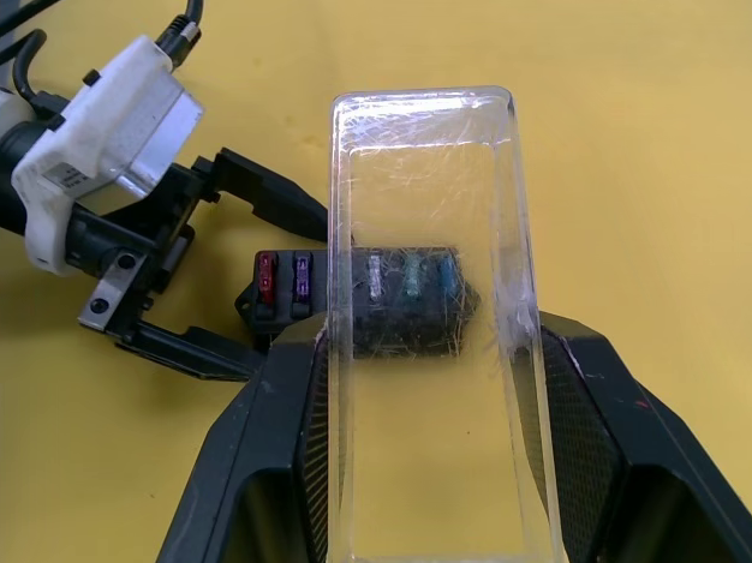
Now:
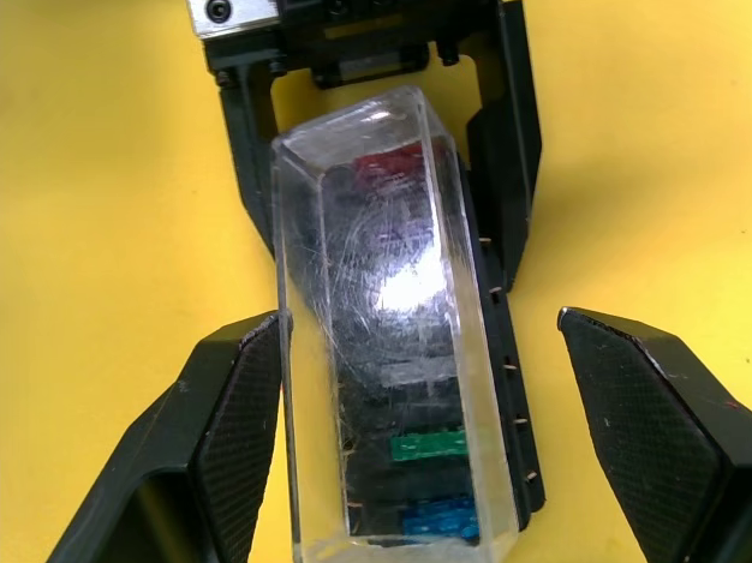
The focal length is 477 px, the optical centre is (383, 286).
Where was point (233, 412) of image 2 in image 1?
on the gripper
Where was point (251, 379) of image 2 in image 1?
on the gripper
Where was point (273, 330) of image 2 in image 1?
on the gripper
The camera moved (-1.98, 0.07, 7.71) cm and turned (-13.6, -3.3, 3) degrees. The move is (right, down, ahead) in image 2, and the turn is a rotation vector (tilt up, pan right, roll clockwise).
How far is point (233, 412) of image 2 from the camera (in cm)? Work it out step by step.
In image 1: it moves with the camera, so can't triangulate
Depth ≈ 6.9 cm
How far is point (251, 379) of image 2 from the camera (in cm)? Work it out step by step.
In image 1: it moves with the camera, so can't triangulate
Depth ≈ 7.8 cm
